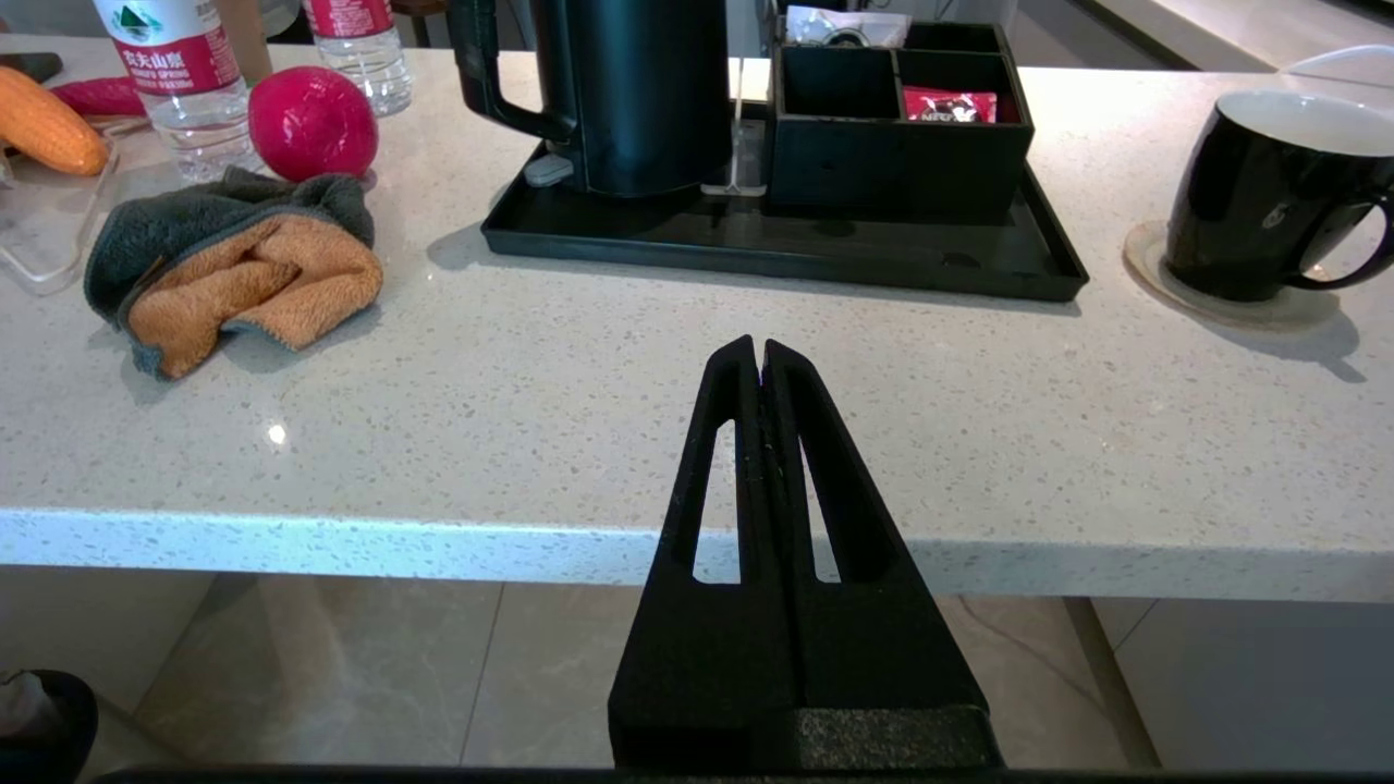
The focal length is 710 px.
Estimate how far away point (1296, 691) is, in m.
0.74
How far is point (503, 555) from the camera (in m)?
0.30
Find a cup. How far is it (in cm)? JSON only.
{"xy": [1262, 207], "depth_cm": 37.2}
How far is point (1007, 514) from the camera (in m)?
0.30
